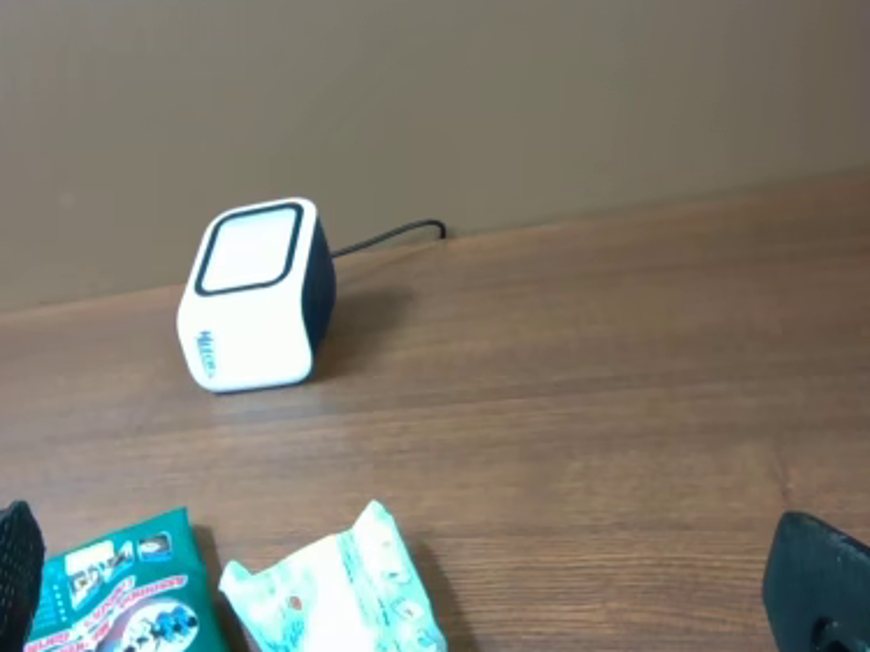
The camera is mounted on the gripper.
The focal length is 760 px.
- Are my finger tips less than 240 mm off from the white barcode scanner at pixel (258, 288)? Answer yes or no.
= no
